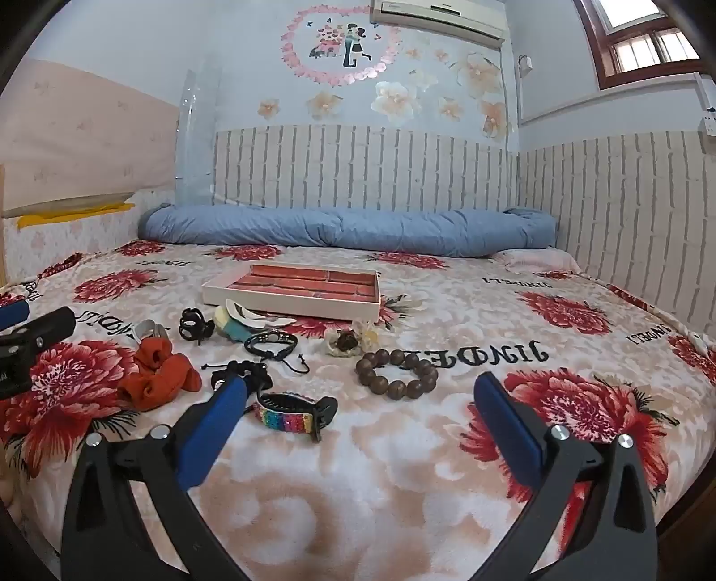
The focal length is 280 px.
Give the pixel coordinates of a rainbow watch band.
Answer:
(293, 414)

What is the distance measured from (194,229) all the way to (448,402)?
1.180 meters

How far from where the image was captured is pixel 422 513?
134mm

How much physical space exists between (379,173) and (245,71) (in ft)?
3.528

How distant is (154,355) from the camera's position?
219 millimetres

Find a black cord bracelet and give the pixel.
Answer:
(271, 344)

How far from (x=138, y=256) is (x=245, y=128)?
37.02 inches

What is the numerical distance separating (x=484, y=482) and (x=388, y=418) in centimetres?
10.8

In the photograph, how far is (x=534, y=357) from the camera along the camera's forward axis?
345 millimetres

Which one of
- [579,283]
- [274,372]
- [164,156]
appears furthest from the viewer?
[164,156]

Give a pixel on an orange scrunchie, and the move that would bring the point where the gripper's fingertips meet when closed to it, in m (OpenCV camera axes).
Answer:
(157, 380), offset (-0.187, 0.044, 0.066)

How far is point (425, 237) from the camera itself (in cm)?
106.3

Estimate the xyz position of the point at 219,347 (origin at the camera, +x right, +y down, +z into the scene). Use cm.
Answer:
(-19.0, 7.4, 33.6)

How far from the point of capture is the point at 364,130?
1.313m

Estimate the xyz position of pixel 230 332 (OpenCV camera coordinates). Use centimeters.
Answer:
(-17.3, 5.2, 34.1)

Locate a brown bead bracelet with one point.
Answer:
(396, 373)

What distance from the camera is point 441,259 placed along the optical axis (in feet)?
3.327

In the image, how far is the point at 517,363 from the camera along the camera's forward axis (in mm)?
332

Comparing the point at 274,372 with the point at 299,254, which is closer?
the point at 274,372

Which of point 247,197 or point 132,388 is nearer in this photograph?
point 132,388

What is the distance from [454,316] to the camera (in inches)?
19.43
